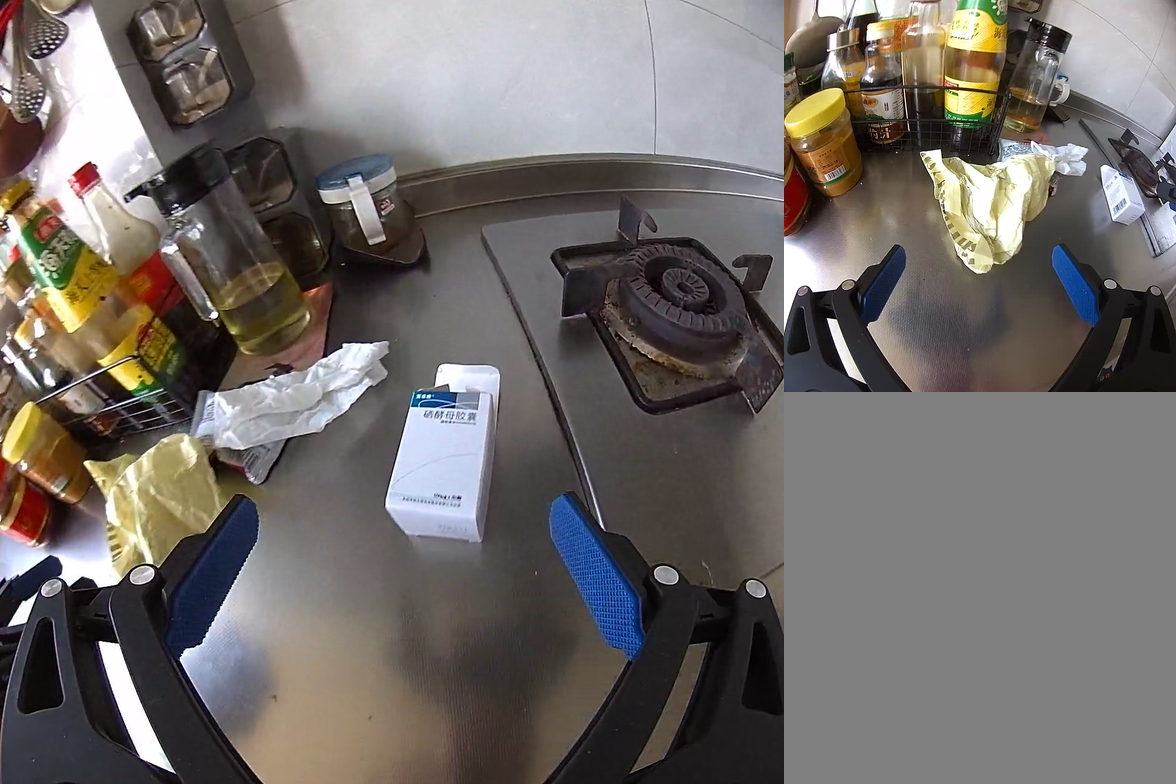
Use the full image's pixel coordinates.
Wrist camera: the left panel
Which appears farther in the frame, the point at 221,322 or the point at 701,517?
the point at 221,322

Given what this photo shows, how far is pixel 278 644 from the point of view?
175 mm

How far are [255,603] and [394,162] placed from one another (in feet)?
1.574

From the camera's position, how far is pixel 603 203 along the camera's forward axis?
0.381 m

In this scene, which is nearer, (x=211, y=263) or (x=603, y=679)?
(x=603, y=679)

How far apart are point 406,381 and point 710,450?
0.729ft

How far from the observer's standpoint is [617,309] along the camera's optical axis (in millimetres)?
249

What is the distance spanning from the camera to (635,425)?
0.193 m

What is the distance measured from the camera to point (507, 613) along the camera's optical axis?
0.530 ft

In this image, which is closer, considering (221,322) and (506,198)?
(221,322)

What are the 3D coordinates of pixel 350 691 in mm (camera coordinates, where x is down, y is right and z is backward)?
(161, -23, -151)

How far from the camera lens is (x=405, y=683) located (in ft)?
0.491

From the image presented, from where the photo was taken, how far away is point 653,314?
0.219 m

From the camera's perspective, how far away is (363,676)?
0.156 m

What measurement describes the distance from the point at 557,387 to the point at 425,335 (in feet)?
0.389

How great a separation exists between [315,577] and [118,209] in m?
0.356

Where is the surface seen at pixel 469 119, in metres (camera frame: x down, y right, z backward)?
(-0.335, 0.092, -0.359)
